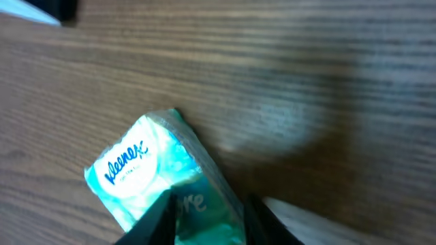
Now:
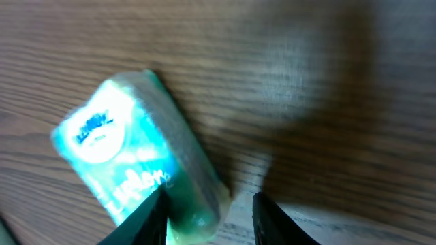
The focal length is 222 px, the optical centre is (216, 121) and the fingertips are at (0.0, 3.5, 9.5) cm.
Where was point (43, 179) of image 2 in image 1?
[45, 221]
